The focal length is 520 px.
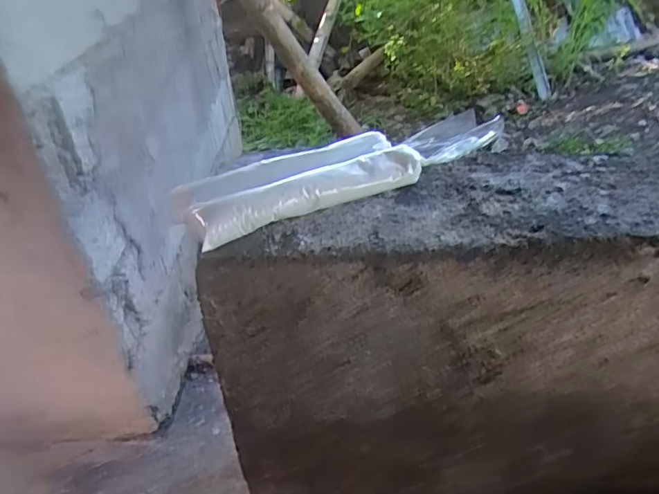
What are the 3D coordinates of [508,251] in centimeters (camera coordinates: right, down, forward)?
(9.7, 0.2, 28.4)

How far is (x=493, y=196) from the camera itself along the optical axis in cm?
32.0

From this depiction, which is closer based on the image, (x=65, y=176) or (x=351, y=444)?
(x=351, y=444)

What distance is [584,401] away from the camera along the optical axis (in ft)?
1.22

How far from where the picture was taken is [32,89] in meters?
1.00

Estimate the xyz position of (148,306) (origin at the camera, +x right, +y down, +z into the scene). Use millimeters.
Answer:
(-509, 169, 1467)

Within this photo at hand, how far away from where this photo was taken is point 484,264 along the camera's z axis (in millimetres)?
286

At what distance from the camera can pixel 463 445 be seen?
400 millimetres

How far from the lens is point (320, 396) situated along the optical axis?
1.148ft

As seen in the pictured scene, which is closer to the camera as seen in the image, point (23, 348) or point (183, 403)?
point (23, 348)

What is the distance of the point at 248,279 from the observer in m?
0.29

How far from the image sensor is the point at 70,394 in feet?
4.64

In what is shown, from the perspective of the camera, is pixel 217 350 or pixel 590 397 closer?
pixel 217 350

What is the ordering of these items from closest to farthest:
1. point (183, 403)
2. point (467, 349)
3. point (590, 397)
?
point (467, 349) < point (590, 397) < point (183, 403)

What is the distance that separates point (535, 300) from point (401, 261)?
89 mm

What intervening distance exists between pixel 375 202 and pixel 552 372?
16.8cm

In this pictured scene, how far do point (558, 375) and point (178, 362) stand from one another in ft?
4.98

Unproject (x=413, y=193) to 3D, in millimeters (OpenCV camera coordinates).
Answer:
(51, -33, 319)

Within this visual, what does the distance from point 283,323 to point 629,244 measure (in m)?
0.20

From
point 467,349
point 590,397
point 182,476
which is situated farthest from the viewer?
point 182,476

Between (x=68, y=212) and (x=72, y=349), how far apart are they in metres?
0.40

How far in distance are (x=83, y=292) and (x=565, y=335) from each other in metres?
1.12

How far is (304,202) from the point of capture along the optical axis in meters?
0.30
